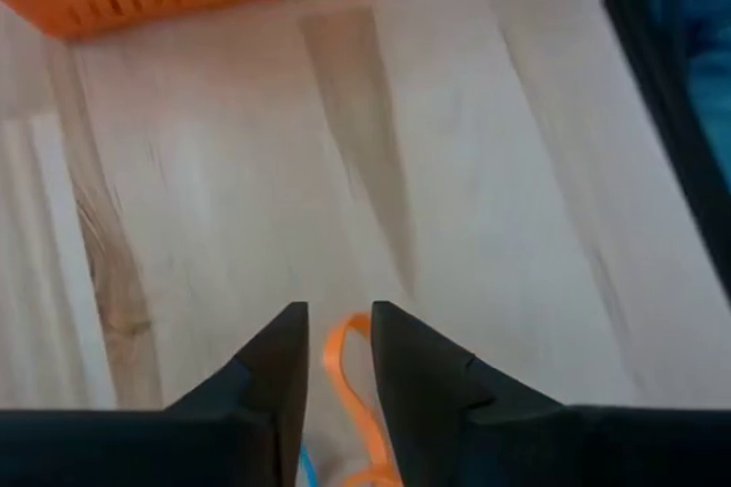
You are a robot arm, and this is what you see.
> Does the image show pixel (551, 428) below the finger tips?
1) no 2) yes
2) yes
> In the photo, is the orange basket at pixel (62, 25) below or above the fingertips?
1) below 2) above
2) above
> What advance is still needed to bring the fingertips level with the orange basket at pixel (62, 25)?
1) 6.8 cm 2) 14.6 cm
1) 6.8 cm
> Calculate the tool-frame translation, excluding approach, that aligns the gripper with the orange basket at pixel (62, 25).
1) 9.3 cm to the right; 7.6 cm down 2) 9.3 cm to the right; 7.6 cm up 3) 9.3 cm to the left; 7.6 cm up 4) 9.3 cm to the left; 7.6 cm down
3) 9.3 cm to the left; 7.6 cm up
